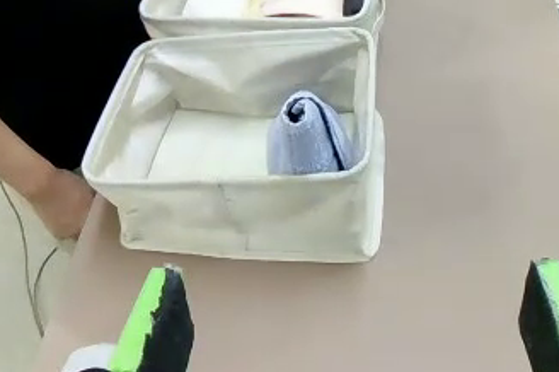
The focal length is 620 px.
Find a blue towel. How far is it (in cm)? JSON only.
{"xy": [311, 133], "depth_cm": 49.8}
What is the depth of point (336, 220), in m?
0.56
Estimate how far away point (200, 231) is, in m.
0.59
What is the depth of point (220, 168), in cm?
70.4
